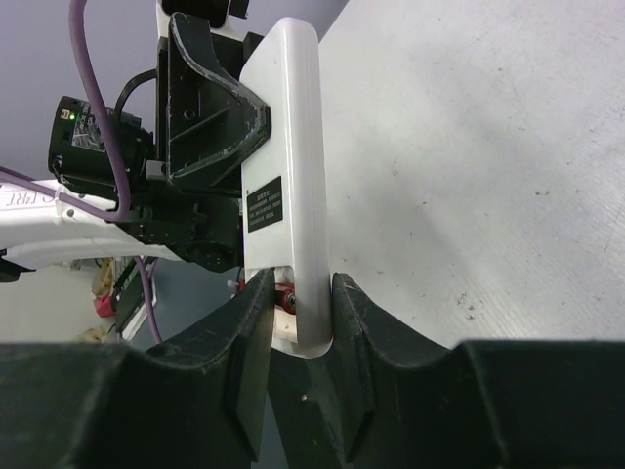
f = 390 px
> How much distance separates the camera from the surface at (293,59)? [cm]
14.5 centimeters
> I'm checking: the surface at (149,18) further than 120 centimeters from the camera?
no
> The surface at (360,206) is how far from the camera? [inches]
16.6 inches
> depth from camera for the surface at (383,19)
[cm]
47.5 centimeters
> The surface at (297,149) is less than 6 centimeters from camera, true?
no
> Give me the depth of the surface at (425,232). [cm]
35.3 centimeters
